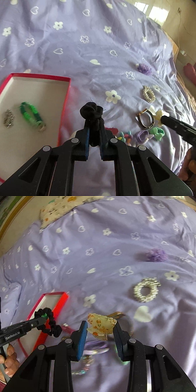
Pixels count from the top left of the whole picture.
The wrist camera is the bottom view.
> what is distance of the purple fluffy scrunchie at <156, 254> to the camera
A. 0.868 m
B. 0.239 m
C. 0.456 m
B
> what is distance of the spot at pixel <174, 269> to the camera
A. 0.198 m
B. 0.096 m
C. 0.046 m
A
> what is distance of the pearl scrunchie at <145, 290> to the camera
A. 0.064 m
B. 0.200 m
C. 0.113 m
B
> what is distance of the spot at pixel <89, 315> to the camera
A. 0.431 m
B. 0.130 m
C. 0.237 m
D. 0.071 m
B
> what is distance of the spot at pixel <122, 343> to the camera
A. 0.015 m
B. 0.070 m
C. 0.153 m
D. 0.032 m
B
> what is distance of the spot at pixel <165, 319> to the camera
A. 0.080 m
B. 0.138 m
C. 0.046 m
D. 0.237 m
B
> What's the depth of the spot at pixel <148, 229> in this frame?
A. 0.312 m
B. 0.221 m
A
